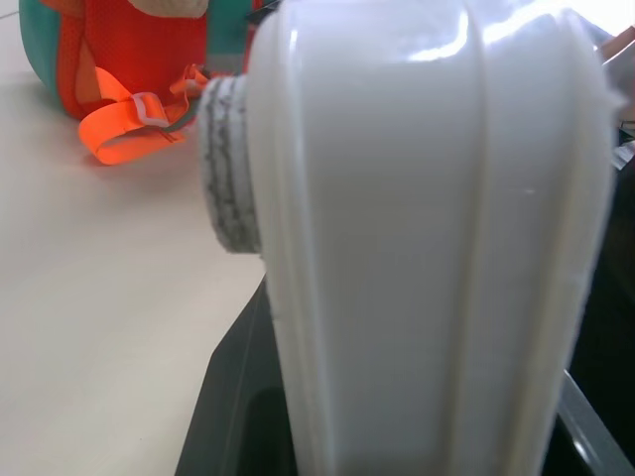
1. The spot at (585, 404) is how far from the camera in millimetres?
~67 mm.
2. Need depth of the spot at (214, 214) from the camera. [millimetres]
~62 mm.
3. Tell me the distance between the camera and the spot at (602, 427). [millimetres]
~64 mm.
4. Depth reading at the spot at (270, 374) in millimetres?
~61 mm.
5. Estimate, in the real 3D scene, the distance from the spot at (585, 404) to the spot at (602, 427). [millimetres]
~4 mm.
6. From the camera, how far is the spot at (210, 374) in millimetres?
~62 mm.
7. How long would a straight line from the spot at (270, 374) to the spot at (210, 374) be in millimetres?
~9 mm.
